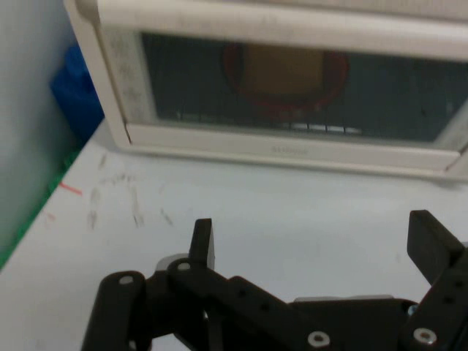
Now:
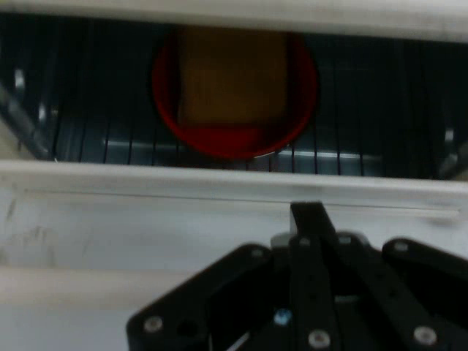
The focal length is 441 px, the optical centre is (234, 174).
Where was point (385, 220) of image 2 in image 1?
[401, 182]
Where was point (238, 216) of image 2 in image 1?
[281, 174]
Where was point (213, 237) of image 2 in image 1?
[261, 187]
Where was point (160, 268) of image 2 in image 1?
[219, 207]
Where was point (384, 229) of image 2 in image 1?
[399, 188]
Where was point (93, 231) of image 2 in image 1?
[167, 179]
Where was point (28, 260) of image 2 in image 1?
[116, 197]
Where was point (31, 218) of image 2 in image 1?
[118, 167]
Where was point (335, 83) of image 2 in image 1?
[360, 74]
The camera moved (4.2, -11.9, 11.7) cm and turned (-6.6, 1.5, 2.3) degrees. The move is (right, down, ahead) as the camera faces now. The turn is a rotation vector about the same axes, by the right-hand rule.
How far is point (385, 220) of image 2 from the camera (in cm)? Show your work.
Same point in image 1: (401, 182)
Lens distortion: small
Without the rotation = (401, 182) rotated by (6.6, -1.5, -2.3) degrees = (388, 125)
Disparity in y = 125 - 220 = -95 px
Pixels from centre = 125 - 174 = -49 px
Depth = (focal length · move down - pixels from centre · move ahead) / disparity = (441 · (-11.9) - (-49) · 11.7) / (-95) = (-5247.9 - (-573.3)) / (-95) = -4674.6 / (-95) = 49.2 cm
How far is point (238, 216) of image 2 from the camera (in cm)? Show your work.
Same point in image 1: (281, 174)
Lens distortion: small
Without the rotation = (281, 174) rotated by (6.6, -1.5, -2.3) degrees = (269, 121)
Disparity in y = 121 - 216 = -95 px
Pixels from centre = 121 - 174 = -53 px
Depth = (focal length · move down - pixels from centre · move ahead) / disparity = (441 · (-11.9) - (-53) · 11.7) / (-95) = (-5247.9 - (-620.1)) / (-95) = -4627.8 / (-95) = 48.7 cm
